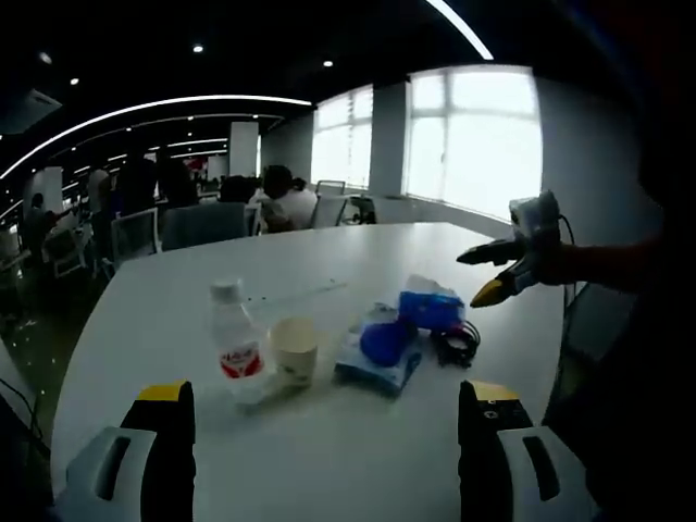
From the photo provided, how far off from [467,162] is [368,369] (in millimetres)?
2379

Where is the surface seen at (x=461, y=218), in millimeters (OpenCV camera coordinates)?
(1253, -599, 2097)

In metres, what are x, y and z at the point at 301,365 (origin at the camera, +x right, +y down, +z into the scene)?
(-0.052, 0.120, 0.287)

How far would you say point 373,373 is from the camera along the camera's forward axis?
314 mm

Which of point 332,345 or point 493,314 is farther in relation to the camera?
point 493,314

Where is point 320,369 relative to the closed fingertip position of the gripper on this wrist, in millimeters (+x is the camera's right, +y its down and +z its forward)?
(-29, 94, 211)

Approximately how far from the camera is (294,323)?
321 mm

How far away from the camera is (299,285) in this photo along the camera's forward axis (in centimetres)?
57.7

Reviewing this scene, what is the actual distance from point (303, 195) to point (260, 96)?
3442mm

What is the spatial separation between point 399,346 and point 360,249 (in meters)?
0.50

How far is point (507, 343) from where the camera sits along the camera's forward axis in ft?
1.20

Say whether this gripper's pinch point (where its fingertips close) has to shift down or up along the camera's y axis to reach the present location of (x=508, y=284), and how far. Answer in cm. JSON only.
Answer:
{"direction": "up", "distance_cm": 4.0}

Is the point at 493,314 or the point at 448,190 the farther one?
the point at 448,190

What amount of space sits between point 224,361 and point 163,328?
11.61 inches

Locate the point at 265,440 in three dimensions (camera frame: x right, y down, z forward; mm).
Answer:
(-92, 203, 219)

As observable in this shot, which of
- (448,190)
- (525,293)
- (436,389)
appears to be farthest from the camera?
(448,190)

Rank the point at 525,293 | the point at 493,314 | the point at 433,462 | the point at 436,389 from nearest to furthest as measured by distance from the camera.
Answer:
the point at 433,462 < the point at 436,389 < the point at 493,314 < the point at 525,293

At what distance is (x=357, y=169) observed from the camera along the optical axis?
10.645ft

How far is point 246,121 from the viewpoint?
4.10 metres

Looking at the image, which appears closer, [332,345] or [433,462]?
[433,462]

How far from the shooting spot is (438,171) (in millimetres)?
2207

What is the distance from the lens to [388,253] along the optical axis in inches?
30.81

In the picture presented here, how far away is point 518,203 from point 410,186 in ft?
8.64

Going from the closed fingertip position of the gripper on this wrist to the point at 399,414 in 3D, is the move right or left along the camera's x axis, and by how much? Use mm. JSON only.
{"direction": "right", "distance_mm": 81}

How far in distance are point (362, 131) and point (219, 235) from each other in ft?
9.21

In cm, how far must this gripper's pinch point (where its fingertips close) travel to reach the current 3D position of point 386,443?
19.1

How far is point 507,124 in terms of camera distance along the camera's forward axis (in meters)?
1.33
